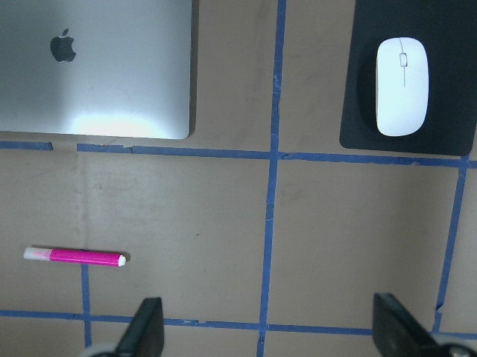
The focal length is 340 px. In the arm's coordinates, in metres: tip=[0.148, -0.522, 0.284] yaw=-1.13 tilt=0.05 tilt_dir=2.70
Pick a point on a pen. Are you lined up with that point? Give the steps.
Pen: pixel (67, 256)
Going straight down, the gripper lands at: (258, 196)
Error right in the picture ~ -0.254 m
Error up in the picture ~ -0.076 m
Picture right, in the arm's axes = (cos(yaw), sin(yaw)) = (cos(-1.13), sin(-1.13)) = (0.427, -0.904)
Picture up, in the arm's axes = (-sin(yaw), cos(yaw)) = (0.904, 0.427)
Move = error right * picture right + error up * picture up = -0.254 * (0.427, -0.904) + (-0.076) * (0.904, 0.427) = (-0.177, 0.197) m
Goal = tip + move = (0.148, -0.522) + (-0.177, 0.197) = (-0.029, -0.325) m
Distance to move = sqrt((-0.177)**2 + 0.197**2) = 0.265 m
Lined up (within 0.02 m)? 0.265 >= 0.02, so no
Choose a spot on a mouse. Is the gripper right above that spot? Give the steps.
Mouse: pixel (401, 59)
Going straight down, the gripper lands at: (258, 196)
Error right in the picture ~ 0.164 m
Error up in the picture ~ 0.163 m
Picture right, in the arm's axes = (cos(yaw), sin(yaw)) = (cos(-1.13), sin(-1.13)) = (0.427, -0.904)
Picture up, in the arm's axes = (-sin(yaw), cos(yaw)) = (0.904, 0.427)
Move = error right * picture right + error up * picture up = 0.164 * (0.427, -0.904) + 0.163 * (0.904, 0.427) = (0.217, -0.079) m
Goal = tip + move = (0.148, -0.522) + (0.217, -0.079) = (0.365, -0.601) m
Distance to move = sqrt(0.217**2 + (-0.079)**2) = 0.231 m
Lined up (within 0.02 m)? 0.231 >= 0.02, so no
